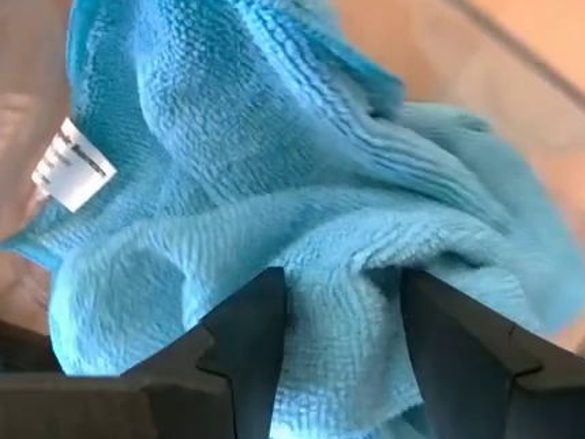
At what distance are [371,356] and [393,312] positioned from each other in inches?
0.46

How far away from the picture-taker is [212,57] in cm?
11.9

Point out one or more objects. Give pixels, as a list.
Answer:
- teal towel (277, 198)

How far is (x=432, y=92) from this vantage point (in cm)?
16.9

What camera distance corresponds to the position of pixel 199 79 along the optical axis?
0.12m

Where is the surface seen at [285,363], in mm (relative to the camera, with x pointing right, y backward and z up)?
(-1, -96, -31)

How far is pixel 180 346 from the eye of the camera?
0.07 metres

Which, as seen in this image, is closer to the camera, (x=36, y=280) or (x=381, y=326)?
(x=381, y=326)

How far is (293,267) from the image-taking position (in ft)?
0.34

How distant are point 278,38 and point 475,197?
0.07 meters

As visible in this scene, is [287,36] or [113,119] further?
[113,119]

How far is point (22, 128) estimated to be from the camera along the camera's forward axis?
16.0 centimetres

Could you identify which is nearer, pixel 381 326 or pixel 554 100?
pixel 381 326

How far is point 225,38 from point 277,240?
0.06 m

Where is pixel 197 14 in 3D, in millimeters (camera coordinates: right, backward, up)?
(-25, -115, 54)

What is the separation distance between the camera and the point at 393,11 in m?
0.16

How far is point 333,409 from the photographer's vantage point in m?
0.09

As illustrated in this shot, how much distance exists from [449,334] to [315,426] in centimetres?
3.7
